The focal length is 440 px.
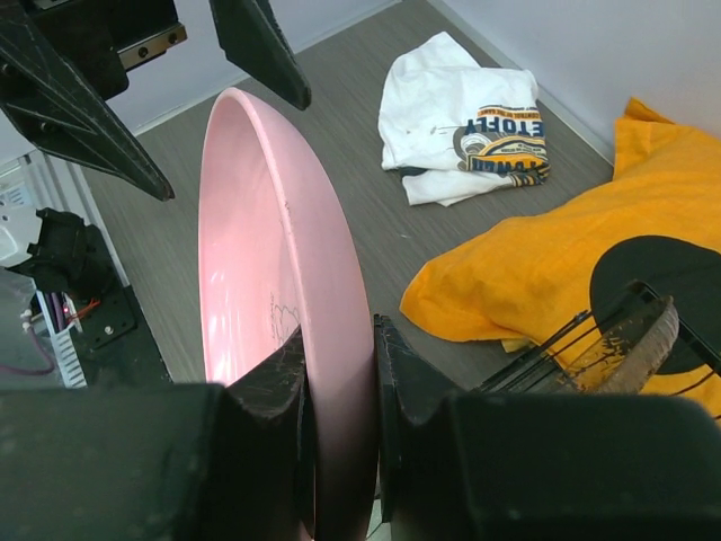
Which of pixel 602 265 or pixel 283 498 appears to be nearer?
pixel 283 498

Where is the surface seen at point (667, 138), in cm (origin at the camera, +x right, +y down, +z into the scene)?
(40.5, -17.5, 57.9)

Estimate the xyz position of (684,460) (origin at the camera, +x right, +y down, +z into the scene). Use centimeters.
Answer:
(2.3, 1.3, 3.1)

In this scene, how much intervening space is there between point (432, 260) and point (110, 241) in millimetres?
491

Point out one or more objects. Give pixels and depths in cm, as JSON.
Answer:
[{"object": "pink plate", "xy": [259, 258], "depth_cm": 22.4}, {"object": "white shirt", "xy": [451, 124], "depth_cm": 67.5}]

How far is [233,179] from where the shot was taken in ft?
0.711

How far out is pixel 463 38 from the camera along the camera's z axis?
79.4 centimetres

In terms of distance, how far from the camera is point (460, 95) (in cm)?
69.2

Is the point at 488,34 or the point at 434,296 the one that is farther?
the point at 488,34

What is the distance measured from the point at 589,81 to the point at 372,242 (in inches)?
16.38

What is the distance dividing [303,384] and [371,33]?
0.866 meters

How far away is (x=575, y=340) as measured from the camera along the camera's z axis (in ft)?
1.436

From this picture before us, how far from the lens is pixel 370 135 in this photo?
2.358ft

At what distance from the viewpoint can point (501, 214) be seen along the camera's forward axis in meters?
0.641

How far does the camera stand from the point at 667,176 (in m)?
0.496

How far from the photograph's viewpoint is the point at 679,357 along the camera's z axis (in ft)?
1.348

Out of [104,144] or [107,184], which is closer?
[104,144]

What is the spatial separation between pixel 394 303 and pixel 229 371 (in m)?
0.374
